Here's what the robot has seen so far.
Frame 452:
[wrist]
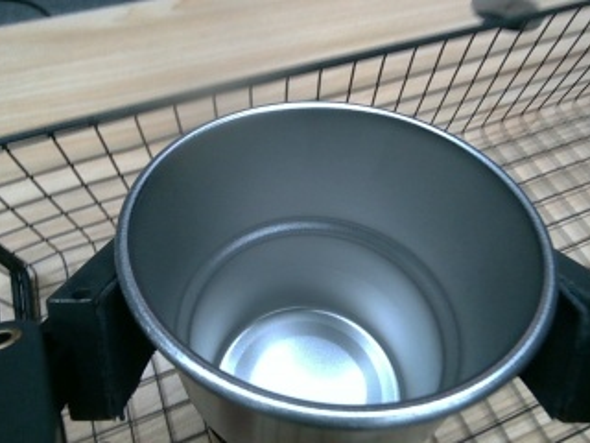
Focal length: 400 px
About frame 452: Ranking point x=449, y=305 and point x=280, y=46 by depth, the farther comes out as point x=280, y=46.
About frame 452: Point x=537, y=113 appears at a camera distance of twenty-four centimetres.
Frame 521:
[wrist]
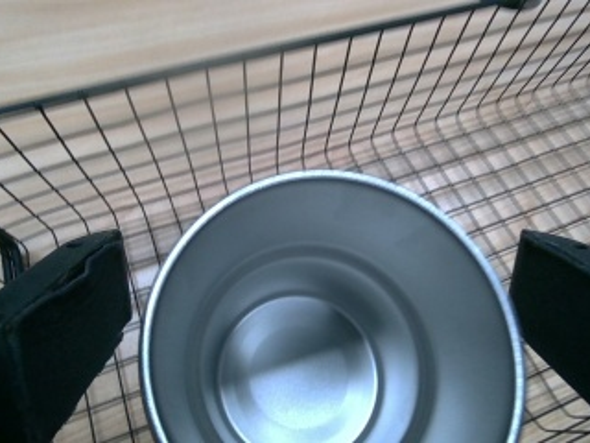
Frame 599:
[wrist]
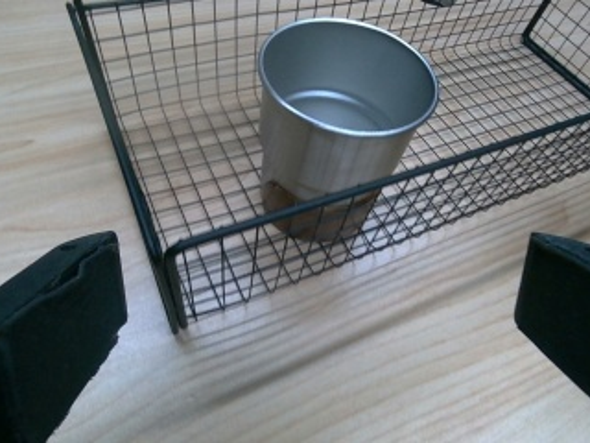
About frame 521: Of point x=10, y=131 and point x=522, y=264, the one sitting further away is point x=10, y=131.
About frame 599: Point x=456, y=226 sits twenty-four centimetres from the camera.
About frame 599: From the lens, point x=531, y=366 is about twenty centimetres away.
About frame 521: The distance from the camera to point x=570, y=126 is twenty-three centimetres.
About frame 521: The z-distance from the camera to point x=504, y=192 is twenty centimetres.
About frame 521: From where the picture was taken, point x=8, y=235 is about sixteen centimetres away.
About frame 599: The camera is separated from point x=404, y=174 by fifteen centimetres.
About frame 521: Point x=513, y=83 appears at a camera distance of twenty-four centimetres.
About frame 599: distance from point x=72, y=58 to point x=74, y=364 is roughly twenty-eight centimetres
